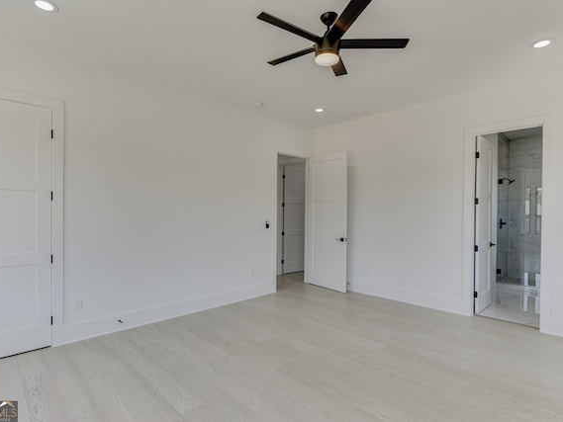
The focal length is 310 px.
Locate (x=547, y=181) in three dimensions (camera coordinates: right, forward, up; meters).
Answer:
(2.95, 3.53, 0.33)

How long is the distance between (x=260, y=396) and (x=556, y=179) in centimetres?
379

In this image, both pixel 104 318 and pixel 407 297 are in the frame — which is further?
pixel 407 297

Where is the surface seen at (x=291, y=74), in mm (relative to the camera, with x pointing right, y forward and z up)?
(107, 3451, 1528)

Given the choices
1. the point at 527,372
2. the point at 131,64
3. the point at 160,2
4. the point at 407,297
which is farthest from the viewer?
the point at 407,297

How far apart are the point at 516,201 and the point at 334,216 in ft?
13.1

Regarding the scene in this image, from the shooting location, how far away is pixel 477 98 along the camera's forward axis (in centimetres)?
399

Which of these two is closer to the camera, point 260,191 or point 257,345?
point 257,345

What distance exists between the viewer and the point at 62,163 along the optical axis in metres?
2.99

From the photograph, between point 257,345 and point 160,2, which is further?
point 257,345

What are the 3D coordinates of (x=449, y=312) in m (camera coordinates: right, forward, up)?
(2.24, 4.20, -1.36)

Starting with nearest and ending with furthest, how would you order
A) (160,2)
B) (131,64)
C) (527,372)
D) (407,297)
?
(160,2)
(527,372)
(131,64)
(407,297)

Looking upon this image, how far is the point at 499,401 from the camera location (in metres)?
2.27

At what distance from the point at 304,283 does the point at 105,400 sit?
3.95 meters

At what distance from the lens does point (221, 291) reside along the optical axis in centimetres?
436

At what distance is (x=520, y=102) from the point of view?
369 cm

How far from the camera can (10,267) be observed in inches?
108

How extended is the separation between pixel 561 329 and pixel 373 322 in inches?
76.5

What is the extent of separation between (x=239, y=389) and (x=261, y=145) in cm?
349

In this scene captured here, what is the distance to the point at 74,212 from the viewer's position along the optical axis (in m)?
3.07

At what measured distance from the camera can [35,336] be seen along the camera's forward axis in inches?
113

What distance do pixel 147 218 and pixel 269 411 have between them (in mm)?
2469

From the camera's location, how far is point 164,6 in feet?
7.51
